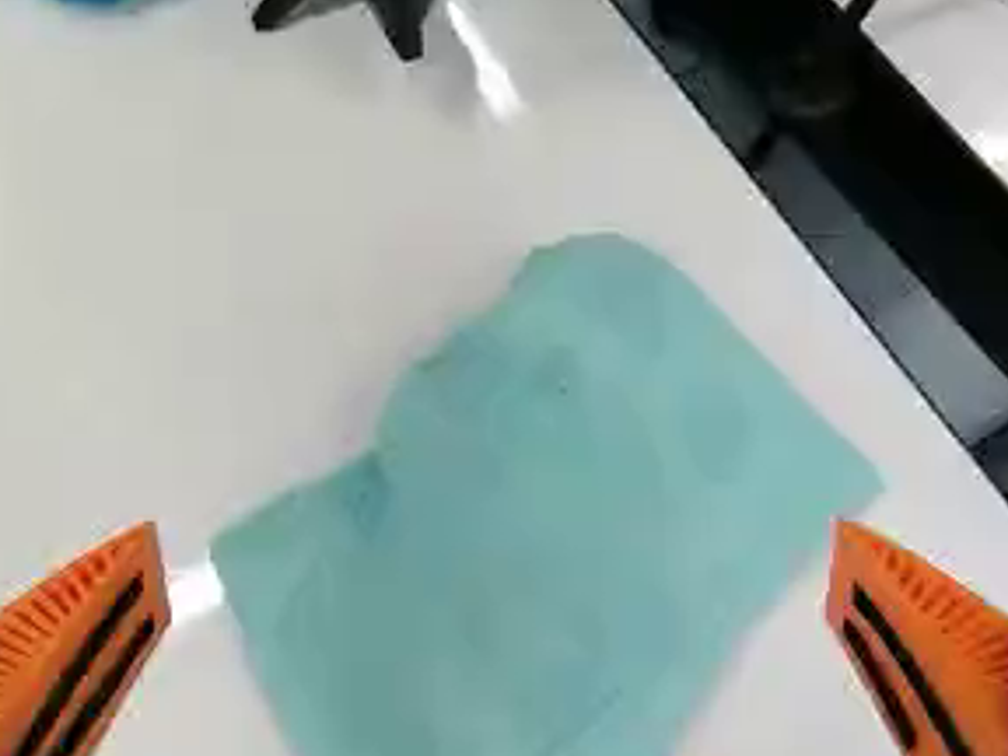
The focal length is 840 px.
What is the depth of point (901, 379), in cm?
34.3
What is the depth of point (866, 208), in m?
0.40
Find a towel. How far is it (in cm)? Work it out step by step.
Pixel: (502, 607)
Opposite edges: (380, 421), (674, 745)
Span in pixels = √((674 − 380)² + (745 − 421)²) = 438 px
Physical span ≈ 15.8 cm
Distance = focal length × physical span / span in pixels = 840 × 15.8 / 438 = 30.3 cm
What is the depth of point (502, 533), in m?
0.31
